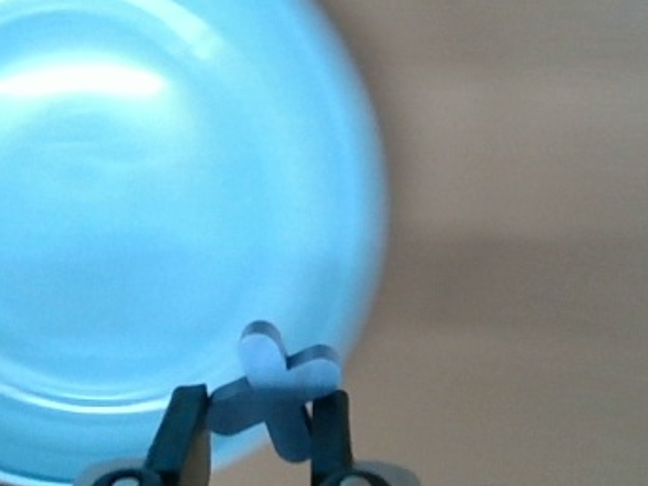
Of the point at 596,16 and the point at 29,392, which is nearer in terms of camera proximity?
the point at 596,16

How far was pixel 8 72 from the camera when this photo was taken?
23.4 cm

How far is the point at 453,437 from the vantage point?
27.0cm

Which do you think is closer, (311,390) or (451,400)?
(311,390)

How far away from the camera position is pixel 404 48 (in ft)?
0.75

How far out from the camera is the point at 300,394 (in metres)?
0.15

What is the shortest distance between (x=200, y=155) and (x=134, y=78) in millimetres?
33

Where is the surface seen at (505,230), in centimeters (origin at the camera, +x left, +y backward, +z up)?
(-6.1, -24.6, 0.4)

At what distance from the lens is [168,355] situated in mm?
260

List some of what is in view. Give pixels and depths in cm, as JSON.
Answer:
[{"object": "pale blue letter", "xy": [270, 387], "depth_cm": 15.2}]

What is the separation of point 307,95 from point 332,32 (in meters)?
0.03

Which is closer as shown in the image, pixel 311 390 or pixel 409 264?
pixel 311 390

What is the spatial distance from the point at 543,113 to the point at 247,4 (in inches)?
3.94

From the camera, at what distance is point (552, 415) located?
0.27 m

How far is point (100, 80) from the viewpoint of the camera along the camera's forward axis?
0.23 meters

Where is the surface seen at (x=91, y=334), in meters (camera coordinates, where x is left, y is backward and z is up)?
(0.083, -0.260, -0.032)

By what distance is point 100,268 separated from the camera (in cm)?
25.3

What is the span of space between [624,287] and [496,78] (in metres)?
0.08
